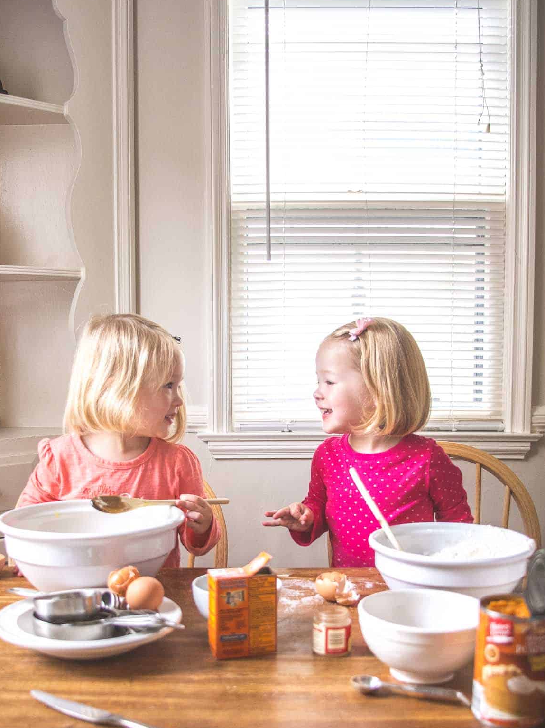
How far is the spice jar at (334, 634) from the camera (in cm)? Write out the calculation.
Endpoints: (331, 605), (331, 656)
Actual size ≈ 6.3 cm
Size in the image = 656 - 605 = 51 px
Focal length ≈ 730 px
Distance from the camera = focal length · actual size / size in the image = 730 · 6.3 / 51 = 90.2 cm
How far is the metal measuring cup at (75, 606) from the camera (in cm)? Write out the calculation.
Endpoints: (12, 593), (115, 594)
Actual size ≈ 12.5 cm
Size in the image = √((115 - 12)² + (594 - 593)²) = 103 px
Distance from the camera = focal length · actual size / size in the image = 730 · 12.5 / 103 = 88.6 cm
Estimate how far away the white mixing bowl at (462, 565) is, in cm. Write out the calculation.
Endpoints: (368, 539), (534, 552)
Actual size ≈ 21.3 cm
Size in the image = √((534 - 368)² + (552 - 539)²) = 167 px
Distance from the camera = focal length · actual size / size in the image = 730 · 21.3 / 167 = 93.1 cm
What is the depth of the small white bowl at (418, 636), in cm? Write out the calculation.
Endpoints: (359, 624), (478, 624)
Actual size ≈ 13.2 cm
Size in the image = 478 - 359 = 119 px
Distance from the camera = focal length · actual size / size in the image = 730 · 13.2 / 119 = 81.0 cm
